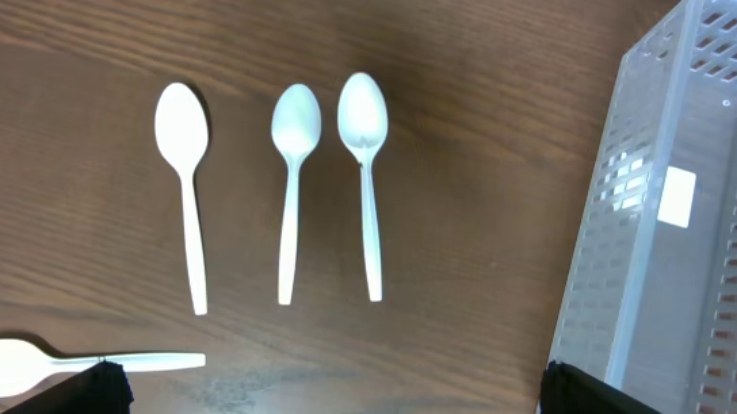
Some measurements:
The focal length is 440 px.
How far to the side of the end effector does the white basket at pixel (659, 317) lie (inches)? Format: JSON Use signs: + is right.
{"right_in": 9.6}
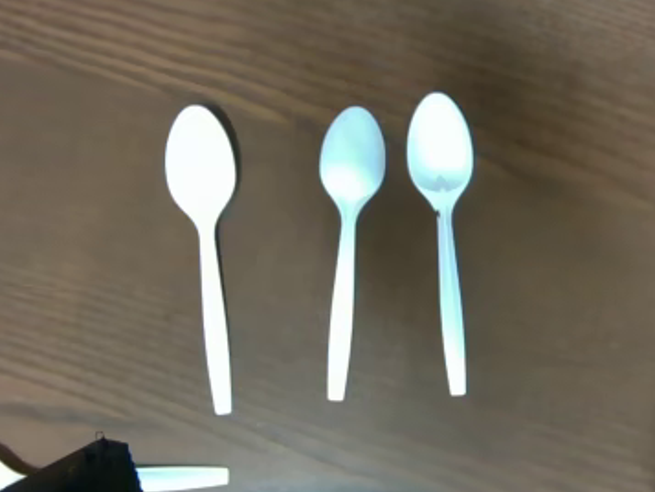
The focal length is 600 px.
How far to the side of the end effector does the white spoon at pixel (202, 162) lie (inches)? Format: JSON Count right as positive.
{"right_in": -4.5}
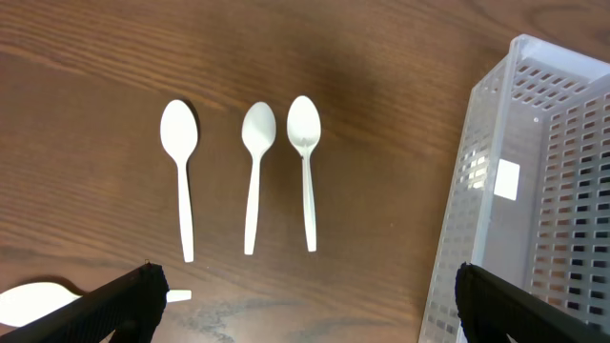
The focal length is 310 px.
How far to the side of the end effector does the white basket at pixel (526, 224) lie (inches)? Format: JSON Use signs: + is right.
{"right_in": 10.0}
